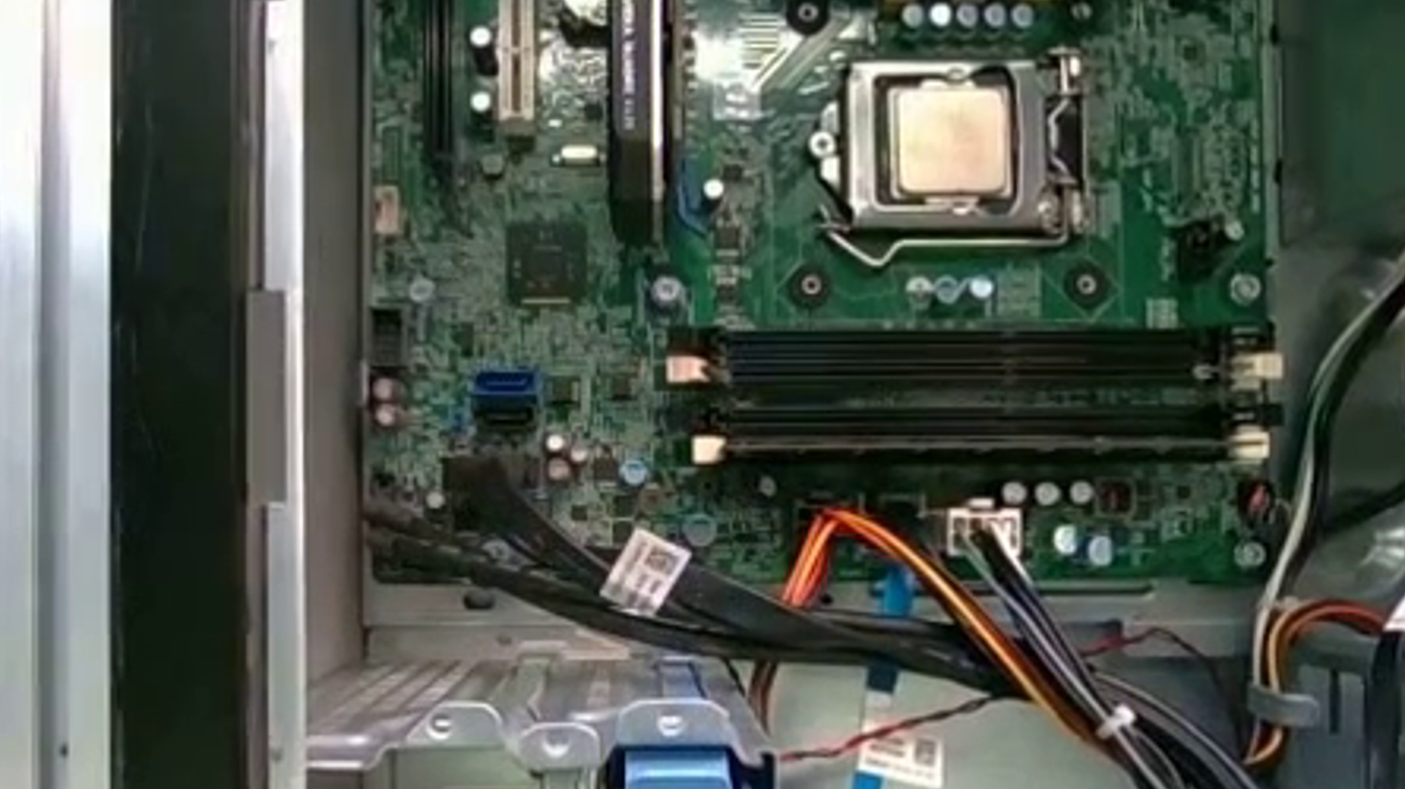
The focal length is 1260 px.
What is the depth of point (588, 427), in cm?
33.6
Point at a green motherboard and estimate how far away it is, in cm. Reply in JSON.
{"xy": [560, 260], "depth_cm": 33.6}
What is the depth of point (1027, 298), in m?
0.337
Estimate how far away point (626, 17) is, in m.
0.270
